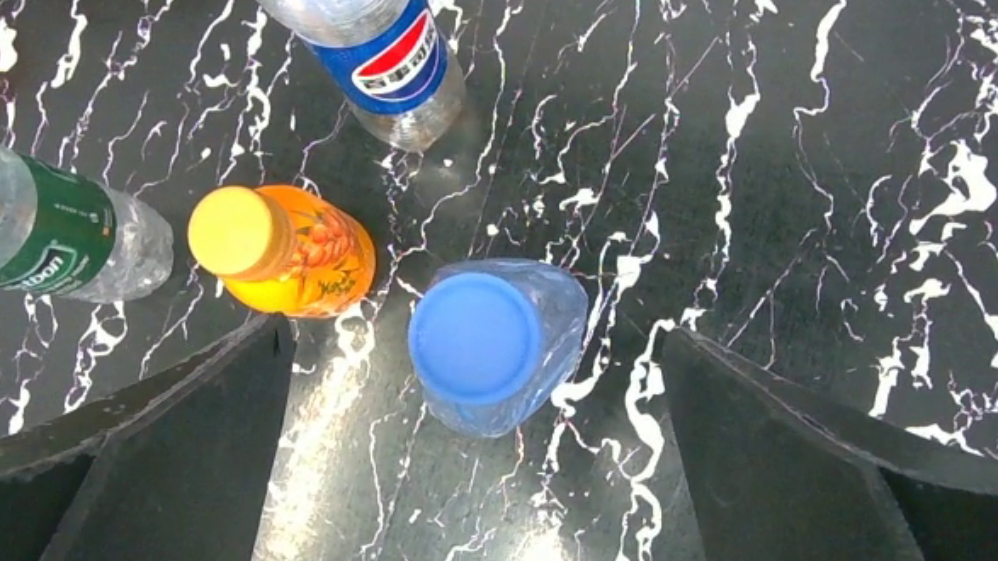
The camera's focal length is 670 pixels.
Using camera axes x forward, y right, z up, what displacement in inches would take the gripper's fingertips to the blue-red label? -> (5.6, -1.4, 3.9)
